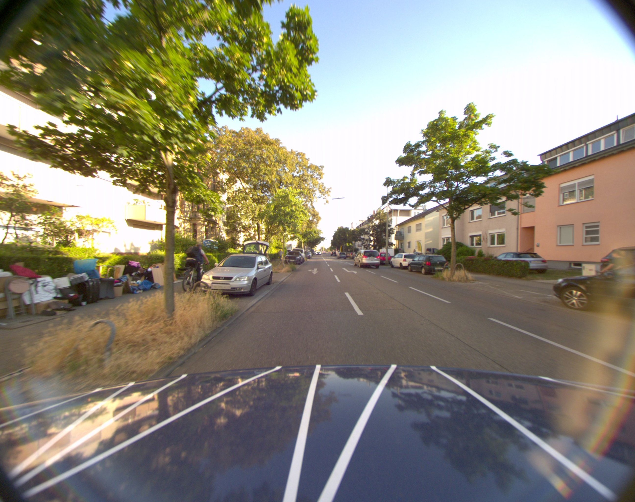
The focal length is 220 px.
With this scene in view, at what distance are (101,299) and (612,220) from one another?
26.1m

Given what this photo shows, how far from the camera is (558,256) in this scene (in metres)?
17.2

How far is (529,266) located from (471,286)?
4.58 metres

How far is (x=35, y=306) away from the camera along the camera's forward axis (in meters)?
5.03

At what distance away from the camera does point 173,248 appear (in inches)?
750

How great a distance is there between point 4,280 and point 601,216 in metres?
27.3

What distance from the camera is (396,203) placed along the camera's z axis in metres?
14.2

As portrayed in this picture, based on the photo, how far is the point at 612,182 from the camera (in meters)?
14.1

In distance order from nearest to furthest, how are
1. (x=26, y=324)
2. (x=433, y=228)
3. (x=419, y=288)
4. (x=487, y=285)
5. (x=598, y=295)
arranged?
(x=26, y=324) < (x=598, y=295) < (x=419, y=288) < (x=487, y=285) < (x=433, y=228)

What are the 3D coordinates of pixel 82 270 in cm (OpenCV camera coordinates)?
(-649, 46, 612)

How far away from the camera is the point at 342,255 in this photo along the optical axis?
46258 mm

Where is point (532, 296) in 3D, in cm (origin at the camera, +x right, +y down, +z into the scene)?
(801, 161, 835)

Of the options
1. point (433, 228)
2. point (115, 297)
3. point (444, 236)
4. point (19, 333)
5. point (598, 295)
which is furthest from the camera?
point (433, 228)

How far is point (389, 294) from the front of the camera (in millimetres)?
8152

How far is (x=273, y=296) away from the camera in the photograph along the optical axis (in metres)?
8.38

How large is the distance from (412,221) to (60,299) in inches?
1854

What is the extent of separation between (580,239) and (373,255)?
14.4 meters

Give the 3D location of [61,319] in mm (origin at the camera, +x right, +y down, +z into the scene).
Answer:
(-5914, 1513, 5123)

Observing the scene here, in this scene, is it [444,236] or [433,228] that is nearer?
[444,236]

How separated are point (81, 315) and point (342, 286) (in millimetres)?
8389

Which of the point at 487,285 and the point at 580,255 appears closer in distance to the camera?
the point at 487,285

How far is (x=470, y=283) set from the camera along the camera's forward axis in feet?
38.2

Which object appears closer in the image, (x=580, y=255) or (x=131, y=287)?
(x=131, y=287)
